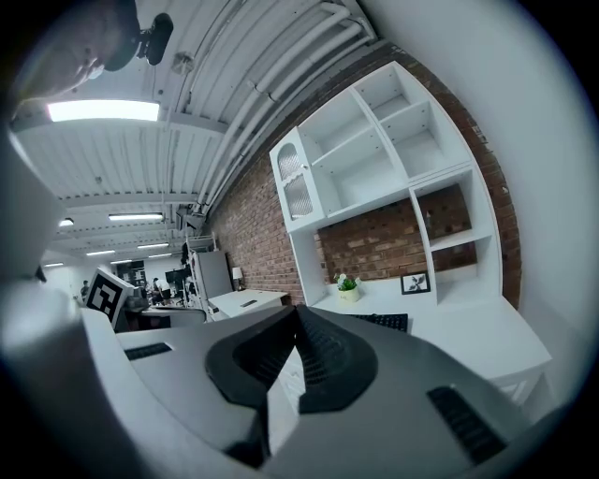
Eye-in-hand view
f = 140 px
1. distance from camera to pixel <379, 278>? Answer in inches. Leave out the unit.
32.9
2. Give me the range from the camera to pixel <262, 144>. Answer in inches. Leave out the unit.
61.8
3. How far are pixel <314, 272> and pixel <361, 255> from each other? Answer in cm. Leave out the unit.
34.5
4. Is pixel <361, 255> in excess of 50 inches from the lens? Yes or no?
no
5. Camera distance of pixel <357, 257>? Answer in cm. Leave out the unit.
92.9
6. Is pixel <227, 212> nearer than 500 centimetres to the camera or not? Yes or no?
yes
